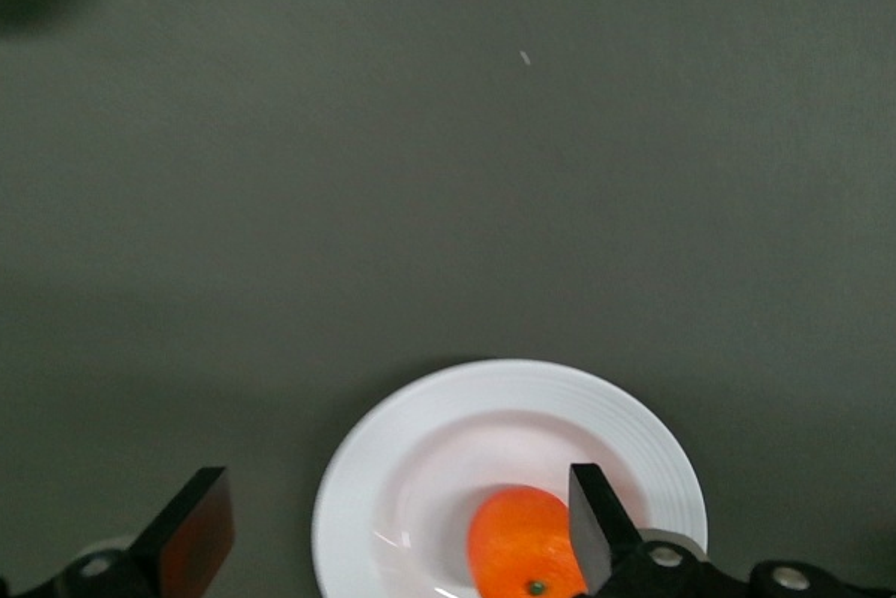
* **L/R of the orange @ (521, 552) w.r.t. gripper:** right
* **the orange @ (521, 552) forward separation from the fingertips along the gripper's axis:** 127 mm
